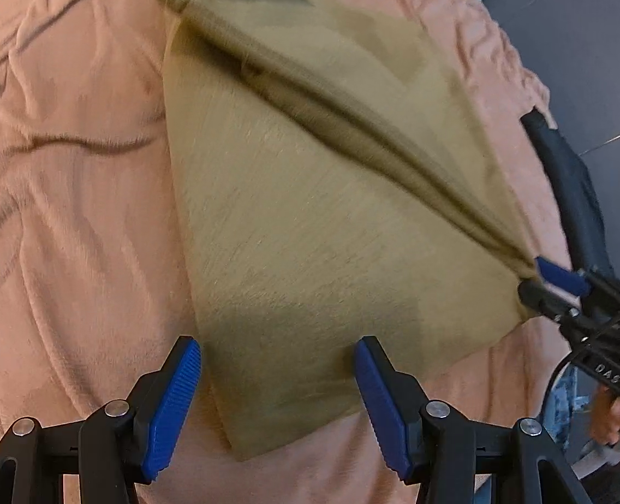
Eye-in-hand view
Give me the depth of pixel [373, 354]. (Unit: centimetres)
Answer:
10.6cm
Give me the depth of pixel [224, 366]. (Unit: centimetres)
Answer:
12.1cm
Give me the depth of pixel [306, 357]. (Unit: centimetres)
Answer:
13.2cm
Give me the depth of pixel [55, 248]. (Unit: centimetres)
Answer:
10.7cm
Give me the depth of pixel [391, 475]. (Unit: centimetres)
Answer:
15.3cm
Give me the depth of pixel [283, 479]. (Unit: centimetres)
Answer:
12.8cm
